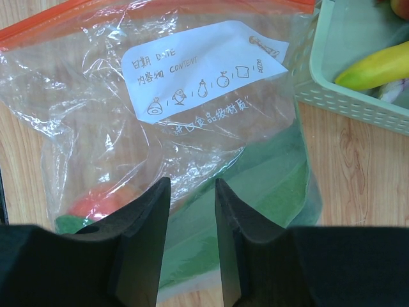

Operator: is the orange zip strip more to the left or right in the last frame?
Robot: left
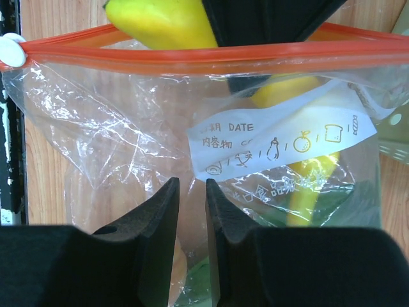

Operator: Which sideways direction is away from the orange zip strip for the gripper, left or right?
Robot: left
